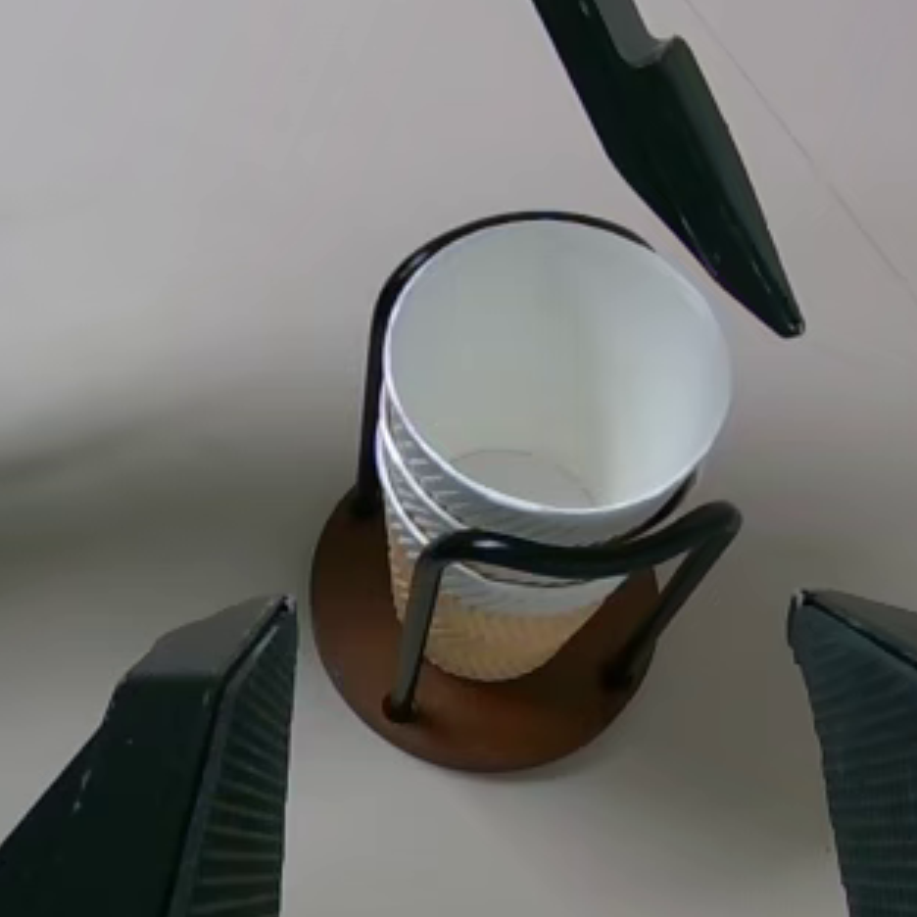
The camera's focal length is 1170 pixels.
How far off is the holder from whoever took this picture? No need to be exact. The depth is 32 cm.
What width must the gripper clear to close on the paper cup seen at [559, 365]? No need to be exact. Looks like 7 cm.
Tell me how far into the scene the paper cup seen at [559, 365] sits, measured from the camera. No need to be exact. About 27 cm from the camera.
